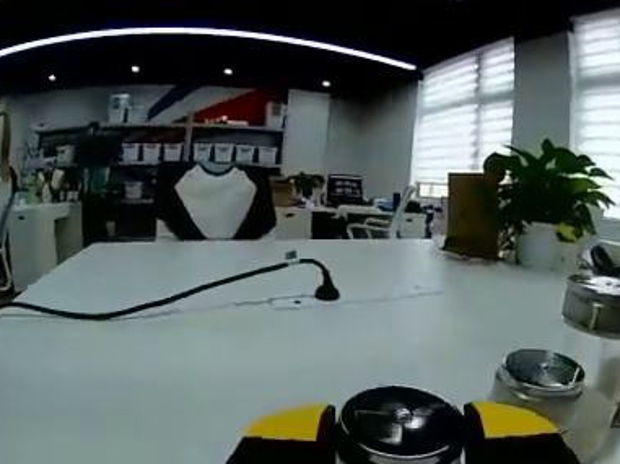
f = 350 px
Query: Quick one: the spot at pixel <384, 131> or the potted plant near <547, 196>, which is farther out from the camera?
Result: the spot at pixel <384, 131>
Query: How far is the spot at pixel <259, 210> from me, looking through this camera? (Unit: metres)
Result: 1.28 m
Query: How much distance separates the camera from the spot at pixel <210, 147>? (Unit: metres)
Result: 4.68 m
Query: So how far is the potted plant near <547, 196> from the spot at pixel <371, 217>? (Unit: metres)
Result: 2.40 m
